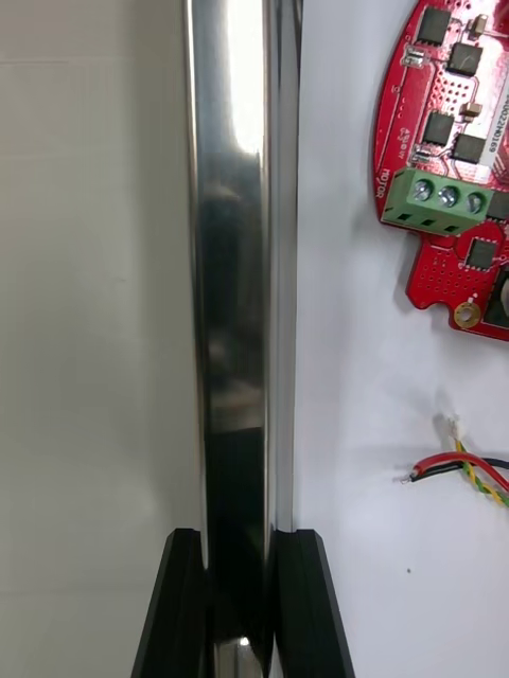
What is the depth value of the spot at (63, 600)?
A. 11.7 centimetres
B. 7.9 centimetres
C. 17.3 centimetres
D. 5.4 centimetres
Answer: A
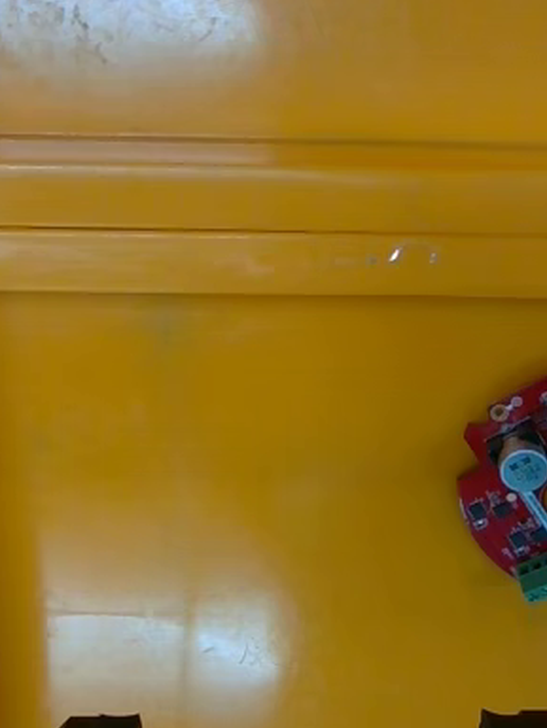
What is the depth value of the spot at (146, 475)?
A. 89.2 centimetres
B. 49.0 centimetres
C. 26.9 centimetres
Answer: C
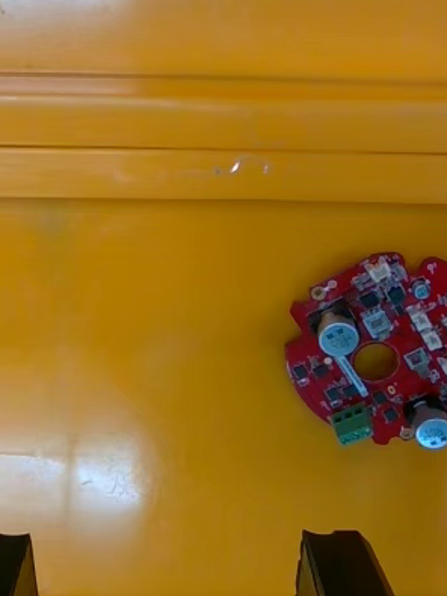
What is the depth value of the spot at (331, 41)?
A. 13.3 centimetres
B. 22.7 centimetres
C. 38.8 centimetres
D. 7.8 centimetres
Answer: B
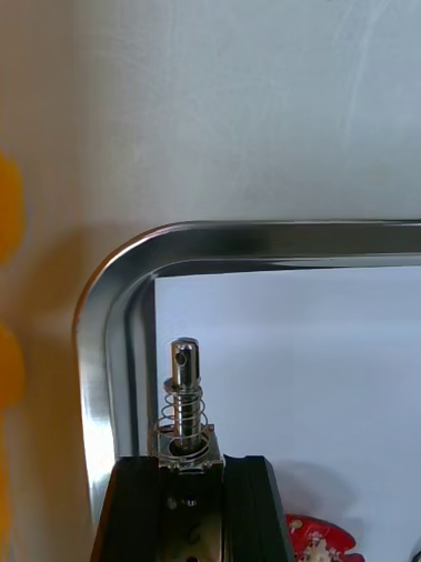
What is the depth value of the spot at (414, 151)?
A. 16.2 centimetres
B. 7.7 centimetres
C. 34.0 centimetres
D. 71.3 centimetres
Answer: A
